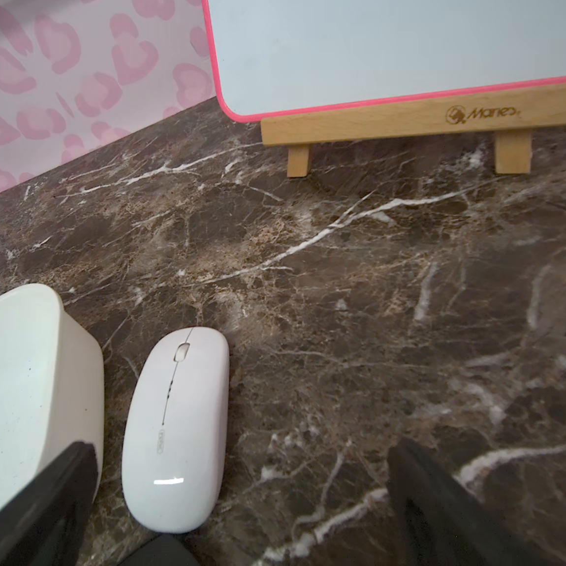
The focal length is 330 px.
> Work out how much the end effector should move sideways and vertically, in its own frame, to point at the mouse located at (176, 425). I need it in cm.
left 3.4; down 6.3
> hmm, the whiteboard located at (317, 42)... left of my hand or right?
right
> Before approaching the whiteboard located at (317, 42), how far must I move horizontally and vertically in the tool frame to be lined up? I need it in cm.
right 5.6; up 12.0
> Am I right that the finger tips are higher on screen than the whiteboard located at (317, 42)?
no
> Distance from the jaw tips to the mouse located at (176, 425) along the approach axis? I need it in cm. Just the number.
6.4
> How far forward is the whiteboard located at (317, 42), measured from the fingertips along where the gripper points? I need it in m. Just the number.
0.224
